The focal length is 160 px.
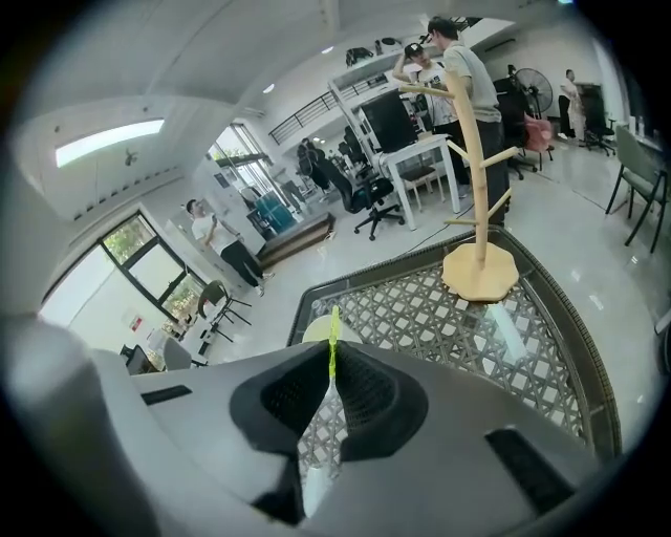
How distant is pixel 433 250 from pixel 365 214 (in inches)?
86.40

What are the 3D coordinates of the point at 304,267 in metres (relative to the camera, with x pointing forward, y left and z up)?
(2.206, 0.451, -0.024)

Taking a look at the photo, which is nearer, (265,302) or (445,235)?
(445,235)

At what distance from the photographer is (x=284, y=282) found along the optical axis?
7.245 feet

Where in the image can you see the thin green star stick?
(333, 330)

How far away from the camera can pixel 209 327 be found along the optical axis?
2.183 m

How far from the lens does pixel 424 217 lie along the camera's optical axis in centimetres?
163.7

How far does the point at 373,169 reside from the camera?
182.5 cm

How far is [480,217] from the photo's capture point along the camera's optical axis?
0.651 feet

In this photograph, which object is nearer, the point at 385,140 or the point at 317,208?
the point at 385,140

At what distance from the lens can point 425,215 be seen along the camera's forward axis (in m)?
1.656

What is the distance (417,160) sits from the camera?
1778 mm

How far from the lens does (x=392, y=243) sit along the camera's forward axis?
1.623m

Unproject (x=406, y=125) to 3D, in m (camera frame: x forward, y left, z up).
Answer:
(1.063, -0.619, 1.253)

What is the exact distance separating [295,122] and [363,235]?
6069mm

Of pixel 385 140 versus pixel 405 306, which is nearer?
pixel 405 306

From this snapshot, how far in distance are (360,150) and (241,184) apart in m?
3.931

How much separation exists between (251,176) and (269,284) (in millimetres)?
4608
